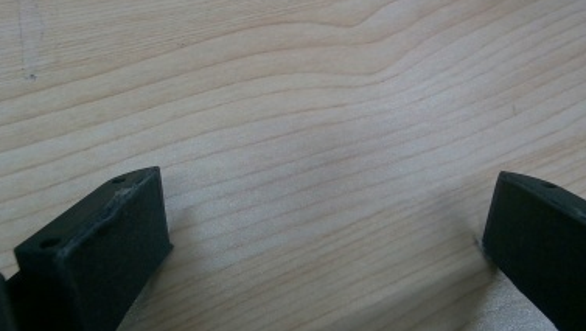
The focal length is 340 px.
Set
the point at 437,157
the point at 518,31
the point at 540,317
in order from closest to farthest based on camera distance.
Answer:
the point at 540,317, the point at 437,157, the point at 518,31

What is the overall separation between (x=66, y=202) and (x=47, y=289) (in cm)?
5.9

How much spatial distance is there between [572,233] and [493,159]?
0.172 feet

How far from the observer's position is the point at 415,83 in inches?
4.94

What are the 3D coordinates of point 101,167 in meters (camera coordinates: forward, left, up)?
(0.111, 0.063, -0.001)

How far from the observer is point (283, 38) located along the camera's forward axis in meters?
0.14

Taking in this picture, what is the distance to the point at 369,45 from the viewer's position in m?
0.13

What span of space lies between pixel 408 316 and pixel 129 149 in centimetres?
10.1

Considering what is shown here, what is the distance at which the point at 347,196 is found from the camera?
0.349ft

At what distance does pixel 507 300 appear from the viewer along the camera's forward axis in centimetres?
9.3

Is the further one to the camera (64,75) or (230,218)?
(64,75)

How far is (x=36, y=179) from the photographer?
0.11m

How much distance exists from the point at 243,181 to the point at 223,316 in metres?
0.04

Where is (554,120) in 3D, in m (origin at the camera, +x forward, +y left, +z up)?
(0.118, -0.092, 0.016)

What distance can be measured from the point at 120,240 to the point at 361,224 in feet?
0.22

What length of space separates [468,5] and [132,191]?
0.488 ft

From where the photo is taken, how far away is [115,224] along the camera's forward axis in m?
0.07

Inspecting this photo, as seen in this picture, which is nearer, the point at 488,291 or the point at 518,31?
the point at 488,291

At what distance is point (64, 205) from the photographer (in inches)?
4.13

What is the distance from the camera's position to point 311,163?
11.1 cm

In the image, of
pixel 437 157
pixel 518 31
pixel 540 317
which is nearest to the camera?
pixel 540 317

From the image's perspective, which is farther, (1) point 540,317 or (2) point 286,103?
(2) point 286,103

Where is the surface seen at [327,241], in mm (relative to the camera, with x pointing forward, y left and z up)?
(100, -10, -23)
